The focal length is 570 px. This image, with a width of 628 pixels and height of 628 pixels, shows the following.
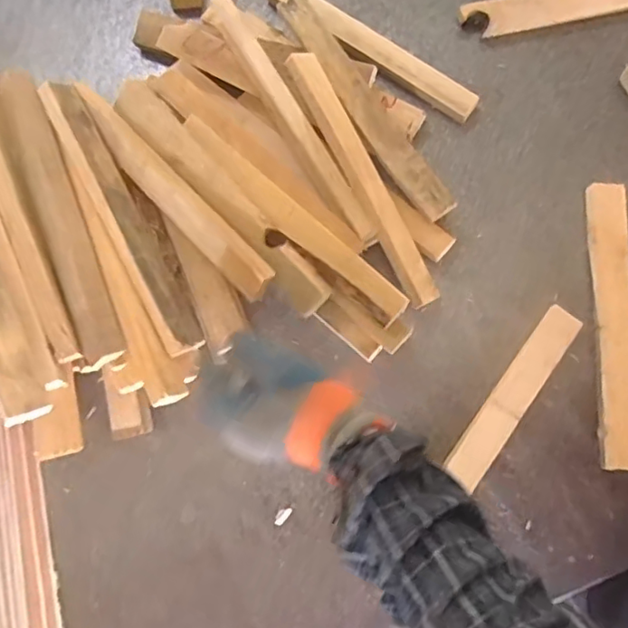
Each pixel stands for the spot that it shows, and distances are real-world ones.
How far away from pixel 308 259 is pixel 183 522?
27.5 cm

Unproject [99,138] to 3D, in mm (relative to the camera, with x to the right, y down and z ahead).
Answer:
(-206, -172, 568)

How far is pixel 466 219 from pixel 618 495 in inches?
12.35

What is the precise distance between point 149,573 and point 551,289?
479mm

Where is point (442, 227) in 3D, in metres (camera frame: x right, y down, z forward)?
(0.139, -0.094, 0.599)

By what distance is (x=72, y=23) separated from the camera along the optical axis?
709 millimetres

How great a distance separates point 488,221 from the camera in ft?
1.963

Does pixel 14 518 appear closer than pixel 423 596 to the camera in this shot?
No

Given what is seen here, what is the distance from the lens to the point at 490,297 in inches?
23.01

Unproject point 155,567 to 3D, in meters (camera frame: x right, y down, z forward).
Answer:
(-0.145, 0.234, 0.578)

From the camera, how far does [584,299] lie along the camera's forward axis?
22.63 inches

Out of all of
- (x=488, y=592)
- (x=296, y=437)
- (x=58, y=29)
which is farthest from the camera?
(x=58, y=29)

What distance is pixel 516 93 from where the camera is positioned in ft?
2.031

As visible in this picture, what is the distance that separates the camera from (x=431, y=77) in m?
0.624

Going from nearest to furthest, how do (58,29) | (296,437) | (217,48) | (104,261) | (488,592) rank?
(488,592)
(296,437)
(104,261)
(217,48)
(58,29)

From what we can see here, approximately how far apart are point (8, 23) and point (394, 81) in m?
0.480

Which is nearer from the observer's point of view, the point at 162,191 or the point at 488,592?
the point at 488,592

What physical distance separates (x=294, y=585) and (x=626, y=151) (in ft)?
1.861

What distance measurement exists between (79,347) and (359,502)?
0.963ft

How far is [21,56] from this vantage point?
70.8cm

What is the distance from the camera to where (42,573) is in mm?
580

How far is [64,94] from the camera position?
1.829ft
